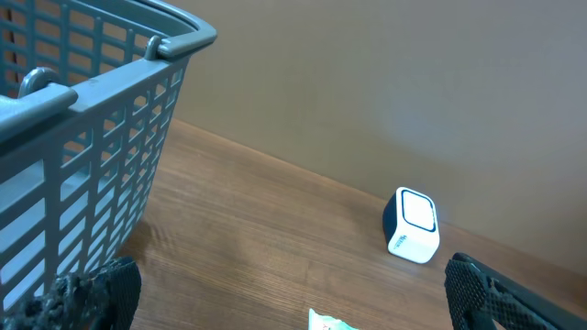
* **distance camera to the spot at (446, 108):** 60.7cm
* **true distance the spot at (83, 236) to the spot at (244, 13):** 50.0cm
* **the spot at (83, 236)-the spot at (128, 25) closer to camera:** the spot at (83, 236)
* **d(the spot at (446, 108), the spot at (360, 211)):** 27.6cm
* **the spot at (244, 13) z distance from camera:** 56.7cm
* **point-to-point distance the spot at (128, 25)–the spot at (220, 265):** 31.3cm
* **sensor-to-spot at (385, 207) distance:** 64.0cm
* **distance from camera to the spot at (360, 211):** 64.6cm
